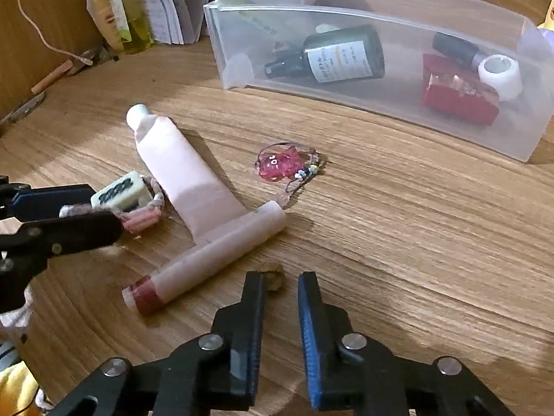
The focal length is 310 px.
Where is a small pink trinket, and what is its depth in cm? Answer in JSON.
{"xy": [275, 165], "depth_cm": 17.7}
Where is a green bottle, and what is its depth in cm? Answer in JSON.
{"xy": [345, 54], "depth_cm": 18.5}
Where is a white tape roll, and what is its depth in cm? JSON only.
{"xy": [498, 70], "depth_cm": 13.3}
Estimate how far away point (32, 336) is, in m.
0.121
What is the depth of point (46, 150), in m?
0.242
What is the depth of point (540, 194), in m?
0.145
